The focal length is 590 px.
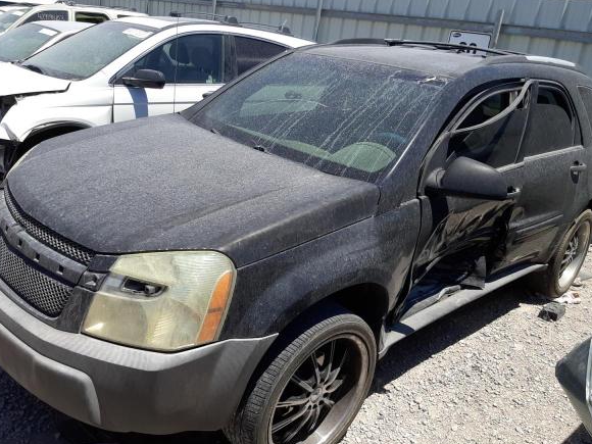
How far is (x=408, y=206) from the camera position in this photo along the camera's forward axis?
285 cm

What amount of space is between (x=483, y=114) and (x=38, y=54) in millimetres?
4676

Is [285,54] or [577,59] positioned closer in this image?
[285,54]

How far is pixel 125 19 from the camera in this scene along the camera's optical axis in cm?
627

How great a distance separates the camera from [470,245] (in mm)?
3477

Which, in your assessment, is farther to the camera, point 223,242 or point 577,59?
point 577,59

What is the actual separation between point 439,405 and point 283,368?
1.36m

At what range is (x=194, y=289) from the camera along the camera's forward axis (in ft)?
6.97

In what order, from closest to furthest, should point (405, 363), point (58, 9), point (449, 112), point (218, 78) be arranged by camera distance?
point (449, 112) < point (405, 363) < point (218, 78) < point (58, 9)

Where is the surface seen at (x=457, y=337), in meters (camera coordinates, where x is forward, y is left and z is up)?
(4.09, -1.13, -0.81)

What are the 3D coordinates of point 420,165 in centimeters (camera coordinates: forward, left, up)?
(289, -61, 28)

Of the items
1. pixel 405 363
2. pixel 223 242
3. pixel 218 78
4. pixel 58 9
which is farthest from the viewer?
pixel 58 9

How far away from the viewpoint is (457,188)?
2827mm

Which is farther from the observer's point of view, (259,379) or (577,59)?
(577,59)

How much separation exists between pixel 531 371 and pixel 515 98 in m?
1.75

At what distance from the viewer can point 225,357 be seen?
216cm

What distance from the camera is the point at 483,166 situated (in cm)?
284

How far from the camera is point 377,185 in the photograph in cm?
274

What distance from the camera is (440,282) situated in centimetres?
358

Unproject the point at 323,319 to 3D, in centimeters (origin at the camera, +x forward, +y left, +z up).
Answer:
(251, -12, -42)

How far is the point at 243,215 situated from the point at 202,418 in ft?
2.62

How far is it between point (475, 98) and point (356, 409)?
1.77 meters

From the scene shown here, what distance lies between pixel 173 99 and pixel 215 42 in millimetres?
906
